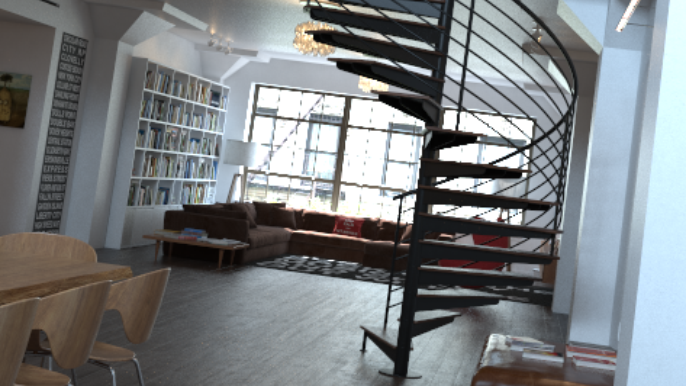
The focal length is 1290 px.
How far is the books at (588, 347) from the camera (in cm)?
768.1
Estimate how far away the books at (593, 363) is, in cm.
703.6
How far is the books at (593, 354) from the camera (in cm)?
736.5
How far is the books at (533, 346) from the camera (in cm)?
735.1
